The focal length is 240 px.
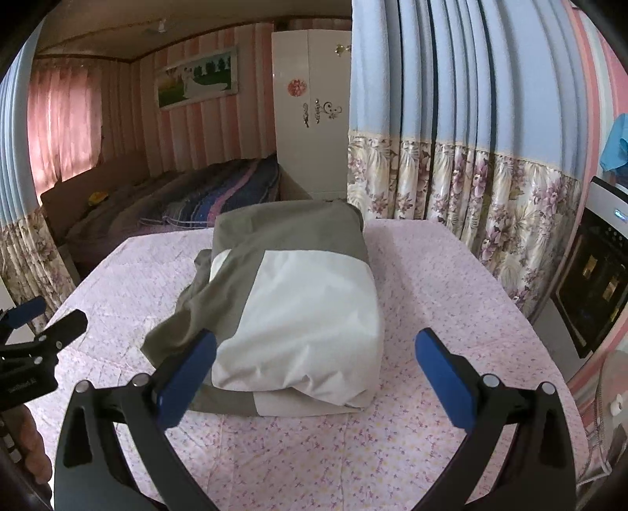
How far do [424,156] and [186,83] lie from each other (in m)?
3.507

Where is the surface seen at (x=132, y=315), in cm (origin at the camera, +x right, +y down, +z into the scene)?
(-34.5, 10.8, 35.2)

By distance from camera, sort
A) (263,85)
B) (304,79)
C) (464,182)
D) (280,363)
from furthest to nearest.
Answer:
(263,85), (304,79), (464,182), (280,363)

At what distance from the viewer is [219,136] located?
2871mm

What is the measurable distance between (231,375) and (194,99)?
3649mm

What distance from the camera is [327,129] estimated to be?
7.815 feet

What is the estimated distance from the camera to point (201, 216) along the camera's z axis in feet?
4.573

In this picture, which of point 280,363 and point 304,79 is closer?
point 280,363

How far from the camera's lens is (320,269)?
0.284 meters

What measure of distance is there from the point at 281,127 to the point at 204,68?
1633 millimetres

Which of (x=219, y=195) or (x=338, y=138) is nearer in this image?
(x=219, y=195)

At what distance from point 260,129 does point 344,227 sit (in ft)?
10.194

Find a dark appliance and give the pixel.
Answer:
(597,275)

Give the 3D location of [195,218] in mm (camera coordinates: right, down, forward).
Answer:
(-764, -256, 1395)

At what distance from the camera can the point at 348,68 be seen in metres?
2.020

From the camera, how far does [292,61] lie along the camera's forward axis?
196.4 cm

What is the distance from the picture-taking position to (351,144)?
0.632m

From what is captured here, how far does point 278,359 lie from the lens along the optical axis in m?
0.199
